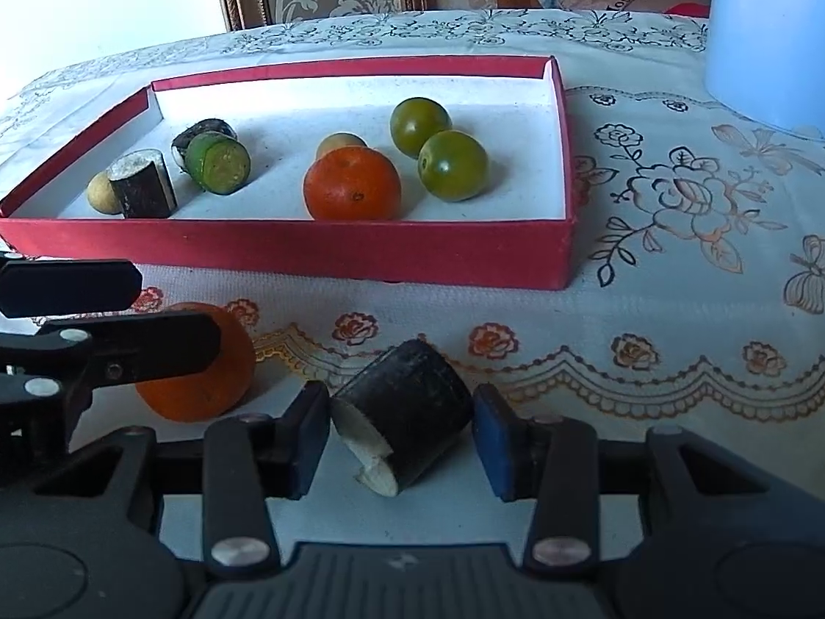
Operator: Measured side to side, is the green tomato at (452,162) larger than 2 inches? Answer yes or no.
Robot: no
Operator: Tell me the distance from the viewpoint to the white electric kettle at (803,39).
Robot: 10.8 inches
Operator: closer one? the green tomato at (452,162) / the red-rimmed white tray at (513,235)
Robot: the red-rimmed white tray
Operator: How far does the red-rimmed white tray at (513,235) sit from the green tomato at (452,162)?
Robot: 2.6 inches
